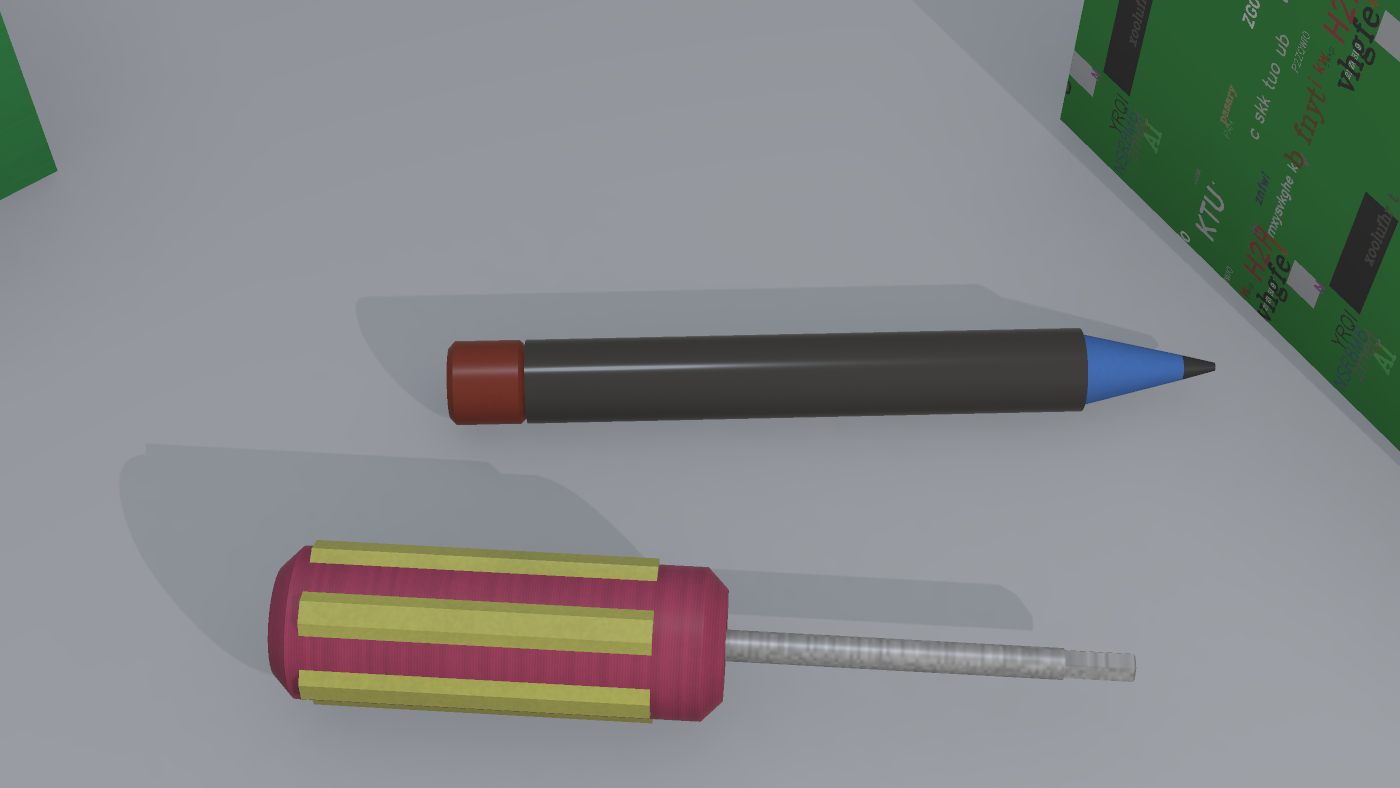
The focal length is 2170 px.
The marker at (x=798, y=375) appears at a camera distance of 0.337 m.
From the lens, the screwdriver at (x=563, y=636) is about 0.298 m away.
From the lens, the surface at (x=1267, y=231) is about 0.345 m away.
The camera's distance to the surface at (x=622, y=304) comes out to 0.360 m.
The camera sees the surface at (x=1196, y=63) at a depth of 0.341 m.
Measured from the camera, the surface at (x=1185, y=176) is 0.358 m away.
